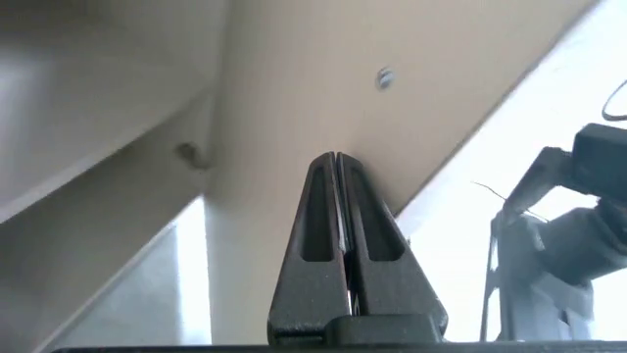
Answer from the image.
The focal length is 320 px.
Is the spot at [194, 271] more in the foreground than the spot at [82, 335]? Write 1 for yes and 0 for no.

0

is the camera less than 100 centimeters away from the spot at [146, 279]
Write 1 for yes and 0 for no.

1

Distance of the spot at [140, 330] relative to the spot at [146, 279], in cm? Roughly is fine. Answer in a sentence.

It's about 11 centimeters.

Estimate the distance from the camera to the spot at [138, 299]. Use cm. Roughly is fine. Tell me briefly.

About 64 centimeters.

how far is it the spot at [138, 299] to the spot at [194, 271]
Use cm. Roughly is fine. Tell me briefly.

12 centimeters

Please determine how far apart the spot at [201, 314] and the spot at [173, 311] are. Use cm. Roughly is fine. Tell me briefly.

Roughly 6 centimeters in a straight line.

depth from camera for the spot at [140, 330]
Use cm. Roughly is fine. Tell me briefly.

About 61 centimeters.

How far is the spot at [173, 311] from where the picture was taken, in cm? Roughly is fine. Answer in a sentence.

That's 65 centimeters.

